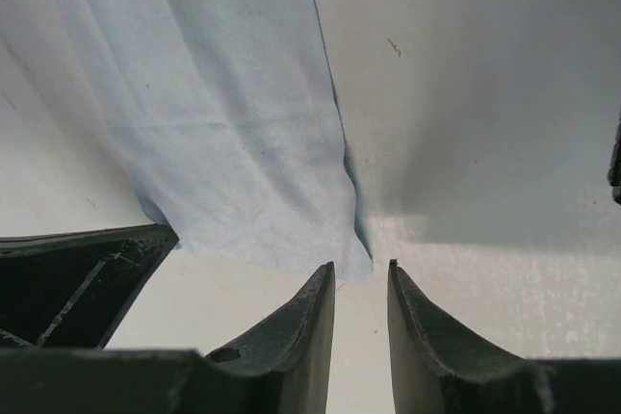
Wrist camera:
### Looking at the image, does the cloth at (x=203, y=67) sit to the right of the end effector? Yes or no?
no

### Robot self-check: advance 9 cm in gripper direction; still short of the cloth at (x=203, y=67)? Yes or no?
no

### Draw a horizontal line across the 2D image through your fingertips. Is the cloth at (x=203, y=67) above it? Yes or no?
yes

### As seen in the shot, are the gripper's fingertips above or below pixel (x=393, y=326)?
above

